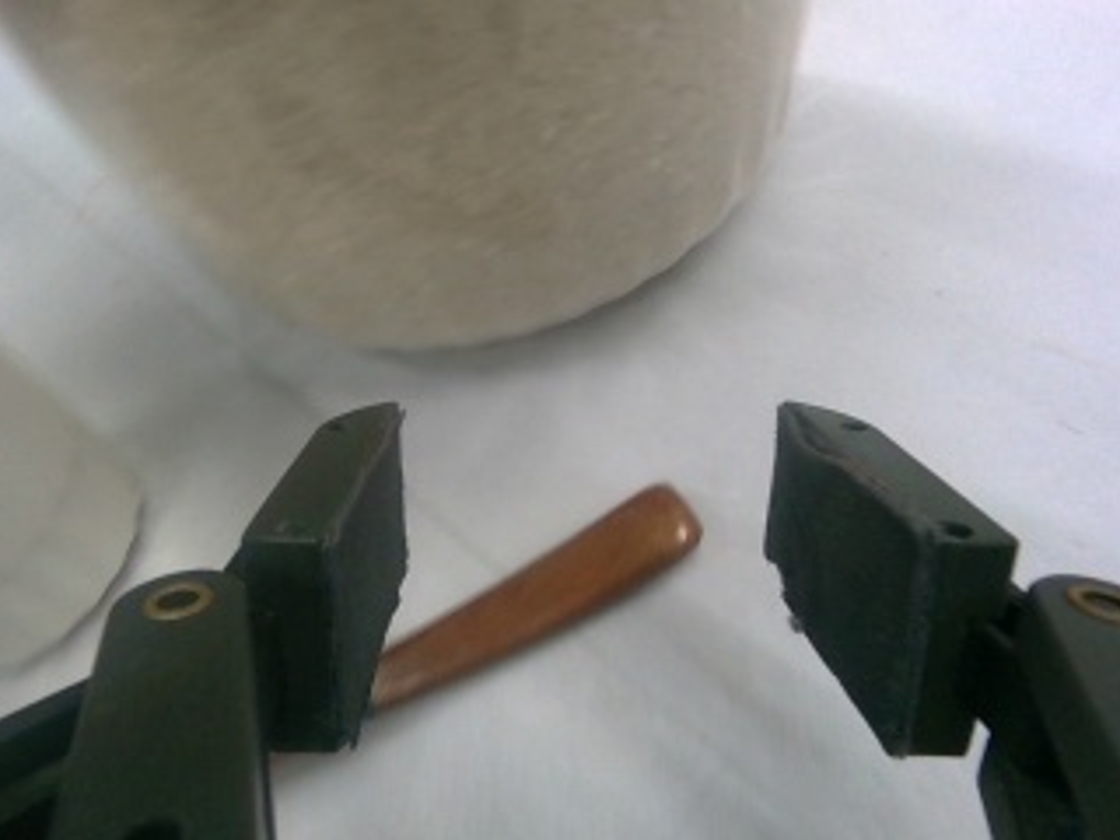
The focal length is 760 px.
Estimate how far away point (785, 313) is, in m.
0.178
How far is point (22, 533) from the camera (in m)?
0.148
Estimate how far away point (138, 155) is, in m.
0.140
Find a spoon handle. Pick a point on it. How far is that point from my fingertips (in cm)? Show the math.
Where the fingertips would meet: at (580, 463), depth ~ 11.2 cm
Spoon handle: at (551, 589), depth ~ 14.7 cm
Forward = object depth - fingertip depth = 14.7 - 11.2 = 3.5 cm
Right of the fingertips ~ -0.3 cm
Down from the fingertips ~ 2.7 cm
Distance = sqrt(forward**2 + right**2 + down**2) = sqrt(3.5**2 + (-0.3)**2 + 2.7**2) = 4.4 cm
